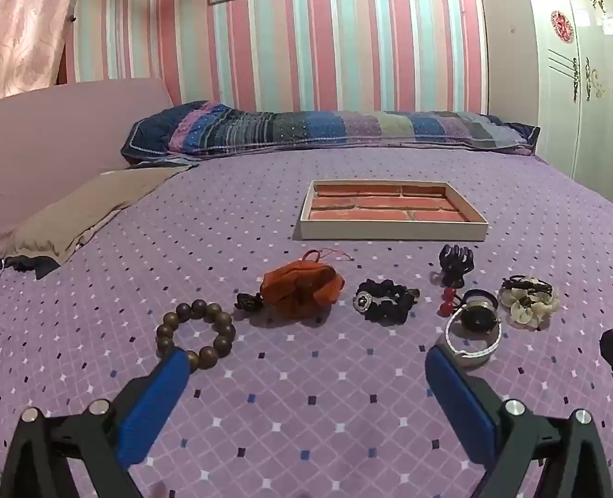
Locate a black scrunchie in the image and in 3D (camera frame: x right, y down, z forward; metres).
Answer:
(384, 300), at (0.086, 0.056, 0.305)

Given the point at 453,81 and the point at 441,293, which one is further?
the point at 453,81

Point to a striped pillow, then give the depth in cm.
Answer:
[328,131], 123.3 cm

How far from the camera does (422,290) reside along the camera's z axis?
1.141 ft

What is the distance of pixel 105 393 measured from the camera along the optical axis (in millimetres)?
216

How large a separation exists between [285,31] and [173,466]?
82.79 inches

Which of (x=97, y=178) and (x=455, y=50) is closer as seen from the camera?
(x=97, y=178)

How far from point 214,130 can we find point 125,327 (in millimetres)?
1232

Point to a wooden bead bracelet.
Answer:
(194, 334)

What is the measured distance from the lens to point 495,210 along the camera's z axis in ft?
1.896

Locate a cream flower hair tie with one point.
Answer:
(528,304)

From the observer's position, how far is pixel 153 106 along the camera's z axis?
4.888 feet

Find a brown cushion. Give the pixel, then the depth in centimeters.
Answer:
(89, 213), 64.7 centimeters

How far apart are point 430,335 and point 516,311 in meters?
0.123

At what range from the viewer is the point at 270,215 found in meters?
0.598

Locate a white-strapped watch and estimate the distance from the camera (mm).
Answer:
(475, 329), 271 mm

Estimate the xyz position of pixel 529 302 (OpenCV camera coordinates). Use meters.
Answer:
(0.277, 0.063, 0.273)

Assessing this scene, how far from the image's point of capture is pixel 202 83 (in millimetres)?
1680

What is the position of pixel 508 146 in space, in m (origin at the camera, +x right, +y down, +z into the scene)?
(1.098, -0.575, 1.215)

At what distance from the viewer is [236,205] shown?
2.194 feet

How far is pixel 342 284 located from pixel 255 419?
0.598 feet

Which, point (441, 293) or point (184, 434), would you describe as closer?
point (184, 434)

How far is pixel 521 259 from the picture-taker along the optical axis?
0.387 meters
